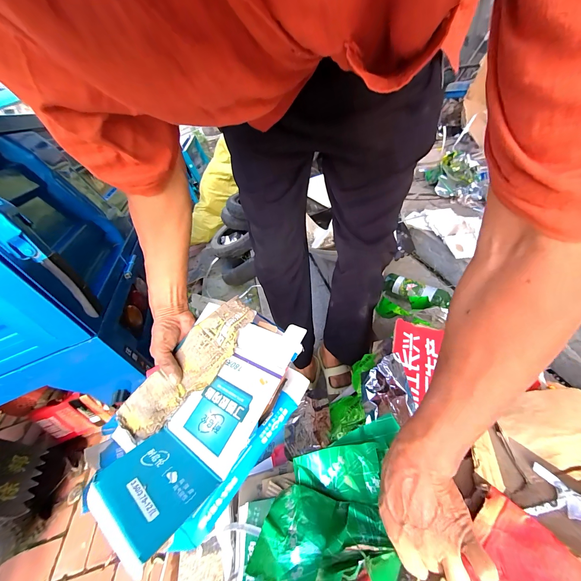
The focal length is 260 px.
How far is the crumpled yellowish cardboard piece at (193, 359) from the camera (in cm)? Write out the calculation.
Edges: (246, 306), (129, 433)
Real size: about 23.0 cm
Apparent size = sqrt((246 - 129)^2 + (433 - 306)^2) = 173 px
Depth = focal length * real size / apparent size = 260 * 23.0 / 173 = 34.6 cm
